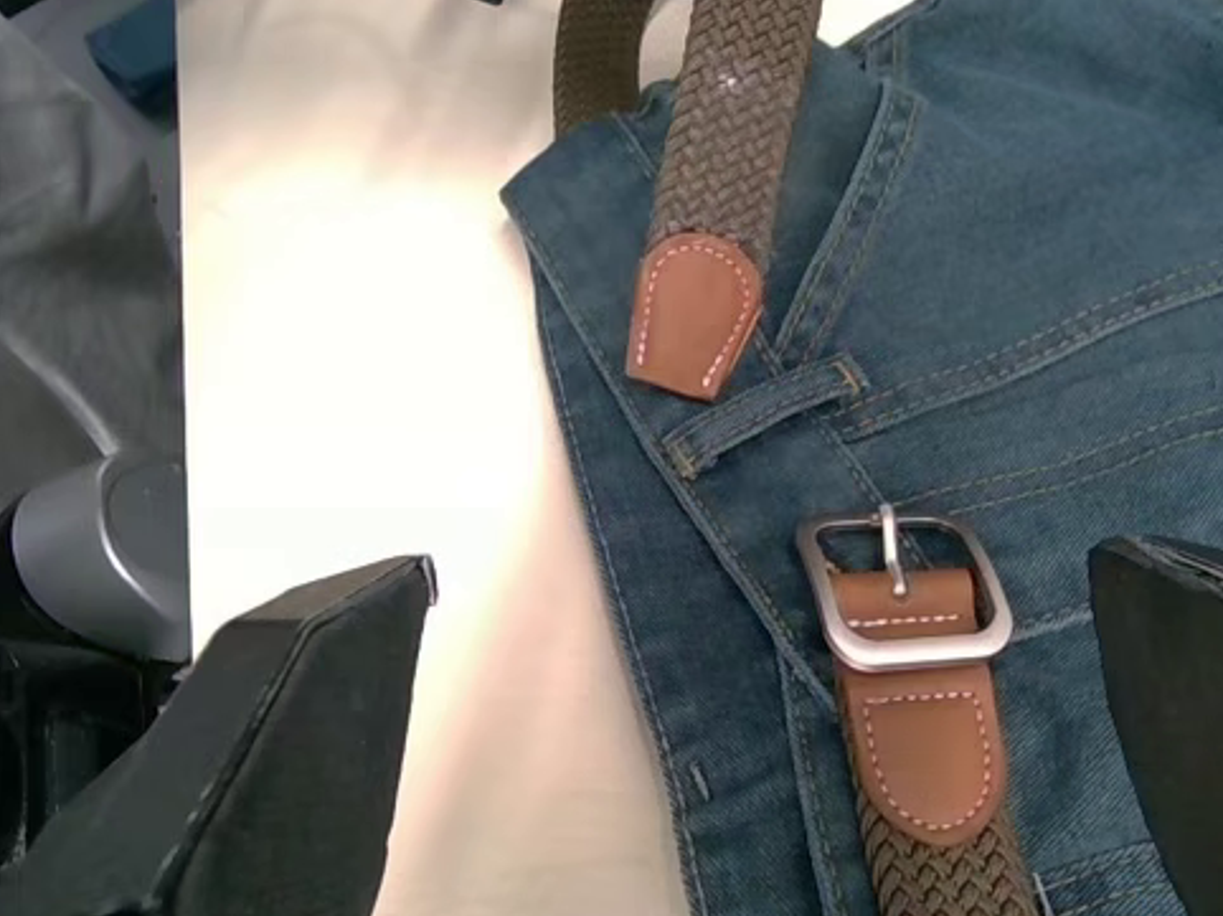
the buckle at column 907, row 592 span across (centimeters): 3.8
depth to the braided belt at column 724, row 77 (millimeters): 237
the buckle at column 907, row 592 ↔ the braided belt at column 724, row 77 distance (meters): 0.128
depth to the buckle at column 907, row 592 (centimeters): 21.0
